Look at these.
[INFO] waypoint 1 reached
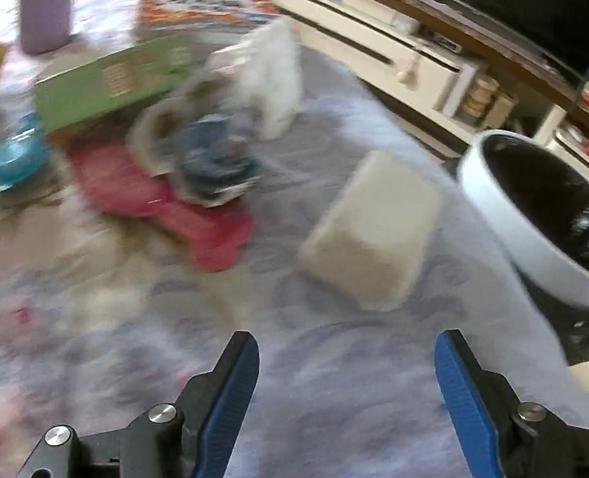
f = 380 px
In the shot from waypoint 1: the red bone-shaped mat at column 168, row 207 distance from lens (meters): 0.172
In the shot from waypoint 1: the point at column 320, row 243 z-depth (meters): 0.156
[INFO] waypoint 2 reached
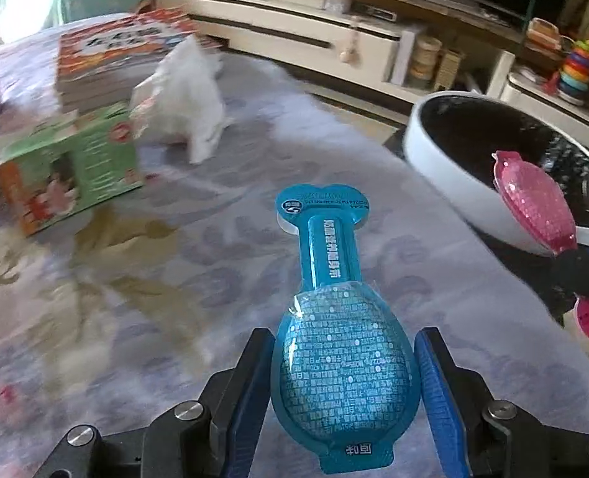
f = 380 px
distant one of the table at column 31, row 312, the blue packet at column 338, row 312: table
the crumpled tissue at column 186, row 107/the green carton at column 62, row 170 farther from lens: crumpled tissue
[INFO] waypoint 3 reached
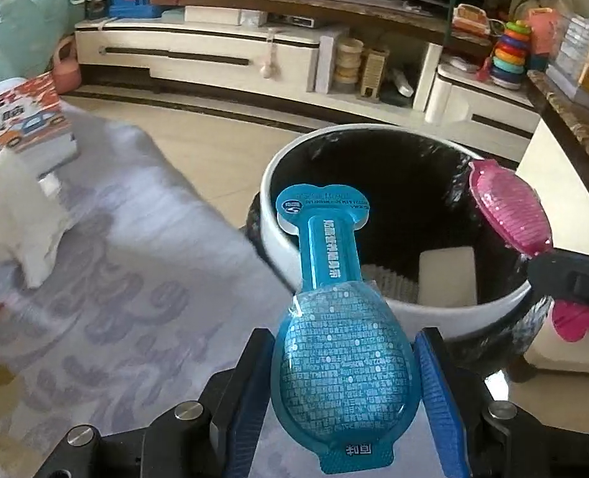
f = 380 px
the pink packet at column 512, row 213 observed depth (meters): 0.152
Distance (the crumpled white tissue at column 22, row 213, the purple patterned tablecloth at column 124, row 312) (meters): 0.091
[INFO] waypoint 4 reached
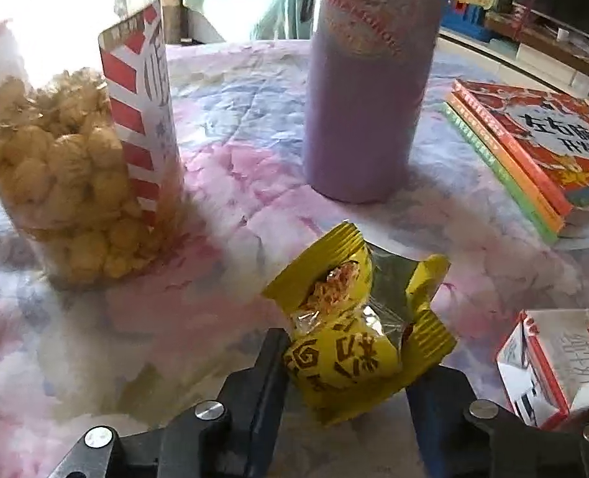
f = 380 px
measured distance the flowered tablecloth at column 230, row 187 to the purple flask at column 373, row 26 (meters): 0.094
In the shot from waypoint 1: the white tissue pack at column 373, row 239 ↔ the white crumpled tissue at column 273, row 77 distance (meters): 0.131
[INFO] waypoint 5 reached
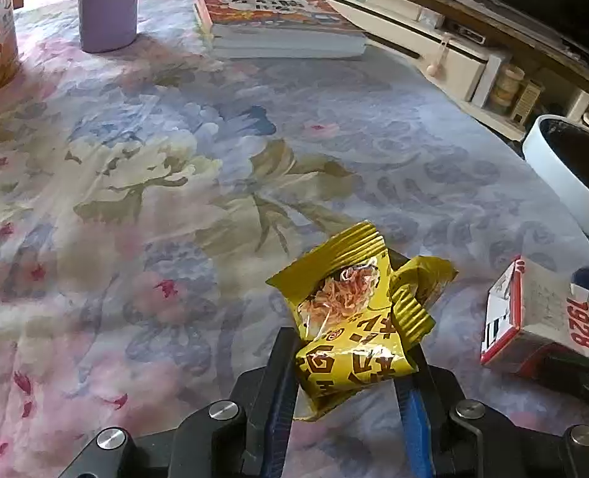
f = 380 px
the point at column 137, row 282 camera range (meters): 0.149
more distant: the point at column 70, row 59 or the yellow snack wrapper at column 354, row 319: point at column 70, row 59
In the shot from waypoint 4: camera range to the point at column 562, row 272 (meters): 0.140
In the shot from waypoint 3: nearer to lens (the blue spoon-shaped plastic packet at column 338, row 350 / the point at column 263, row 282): blue spoon-shaped plastic packet at column 338, row 350
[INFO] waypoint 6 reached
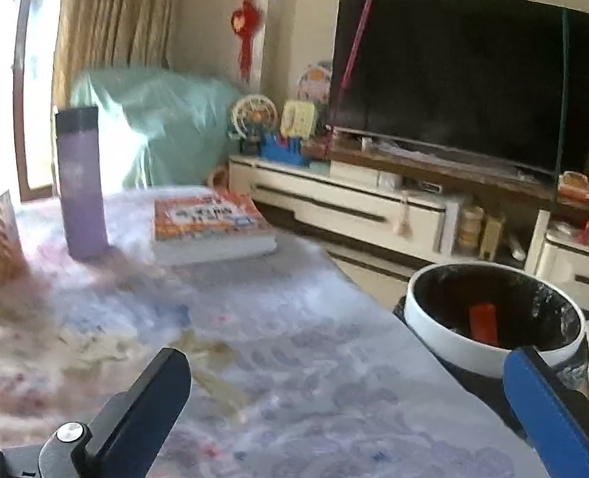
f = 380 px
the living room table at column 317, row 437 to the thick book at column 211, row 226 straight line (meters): 0.321
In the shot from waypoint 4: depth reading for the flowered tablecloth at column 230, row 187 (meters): 0.169
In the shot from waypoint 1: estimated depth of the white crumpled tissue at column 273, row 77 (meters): 0.227
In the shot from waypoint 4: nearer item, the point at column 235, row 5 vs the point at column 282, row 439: point at column 282, row 439
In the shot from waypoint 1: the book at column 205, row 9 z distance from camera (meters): 0.325
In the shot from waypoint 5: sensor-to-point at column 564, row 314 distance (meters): 0.134
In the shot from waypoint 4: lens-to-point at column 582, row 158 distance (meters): 0.167
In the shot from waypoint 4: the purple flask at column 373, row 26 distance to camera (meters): 0.103
